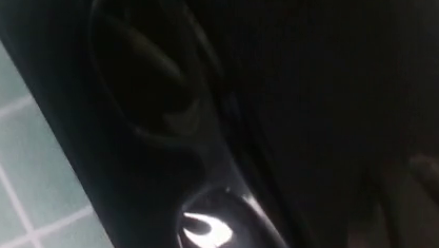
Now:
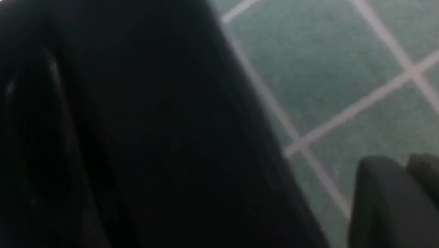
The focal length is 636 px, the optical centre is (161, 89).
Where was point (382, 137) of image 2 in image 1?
out of view
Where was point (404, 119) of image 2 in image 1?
out of view
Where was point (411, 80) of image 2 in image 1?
out of view
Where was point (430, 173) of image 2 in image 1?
on the gripper
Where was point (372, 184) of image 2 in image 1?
on the gripper
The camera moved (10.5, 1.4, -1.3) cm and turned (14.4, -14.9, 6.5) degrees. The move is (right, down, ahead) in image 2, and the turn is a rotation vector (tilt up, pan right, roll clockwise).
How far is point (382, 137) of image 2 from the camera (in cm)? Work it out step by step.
Same point in image 1: out of view, so can't triangulate
Depth ~ 20.2 cm
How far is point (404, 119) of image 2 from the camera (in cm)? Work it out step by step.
Same point in image 1: out of view, so can't triangulate
Depth ~ 20.1 cm
